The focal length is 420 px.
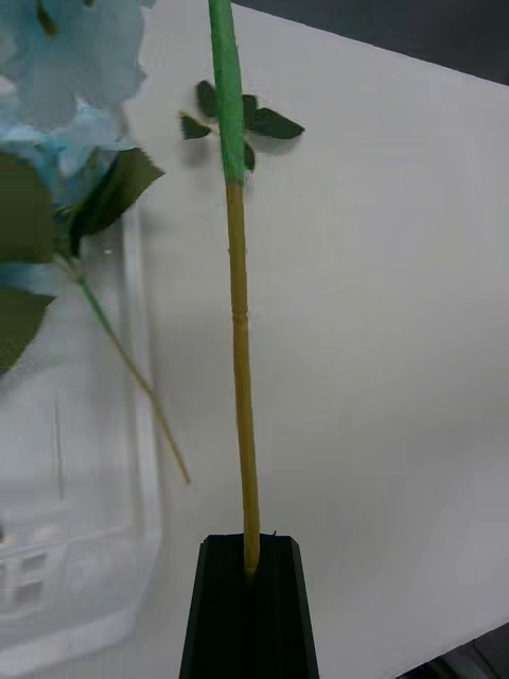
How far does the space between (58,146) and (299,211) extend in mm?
258

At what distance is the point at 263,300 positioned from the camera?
0.418 m

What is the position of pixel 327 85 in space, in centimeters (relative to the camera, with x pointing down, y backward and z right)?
(-30.2, -48.8, 8.9)

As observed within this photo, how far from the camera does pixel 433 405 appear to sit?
48.8 centimetres

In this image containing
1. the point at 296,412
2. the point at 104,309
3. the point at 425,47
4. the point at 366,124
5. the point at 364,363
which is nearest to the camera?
the point at 104,309

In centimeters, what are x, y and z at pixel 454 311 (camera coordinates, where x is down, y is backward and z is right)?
(-3.6, -52.3, 25.5)

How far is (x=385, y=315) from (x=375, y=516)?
0.219 m

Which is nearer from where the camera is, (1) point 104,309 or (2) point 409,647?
(1) point 104,309

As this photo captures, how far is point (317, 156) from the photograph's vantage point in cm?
46.9

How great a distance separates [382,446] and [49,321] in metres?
0.352

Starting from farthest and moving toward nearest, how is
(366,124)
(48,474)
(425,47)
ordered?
(425,47), (366,124), (48,474)

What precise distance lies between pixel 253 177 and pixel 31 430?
0.315m

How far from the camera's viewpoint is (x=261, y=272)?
0.421m

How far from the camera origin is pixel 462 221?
55.1 centimetres

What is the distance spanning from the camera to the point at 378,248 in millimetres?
486

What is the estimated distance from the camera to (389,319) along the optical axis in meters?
0.480

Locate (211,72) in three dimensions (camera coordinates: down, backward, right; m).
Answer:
(-0.277, -0.427, -0.042)

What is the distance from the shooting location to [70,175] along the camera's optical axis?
0.876 ft

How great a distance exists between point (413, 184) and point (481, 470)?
0.367 meters

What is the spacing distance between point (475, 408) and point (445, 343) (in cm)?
9.2

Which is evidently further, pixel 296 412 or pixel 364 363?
pixel 364 363

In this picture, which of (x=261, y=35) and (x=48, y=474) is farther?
(x=261, y=35)

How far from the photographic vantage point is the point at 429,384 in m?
0.491
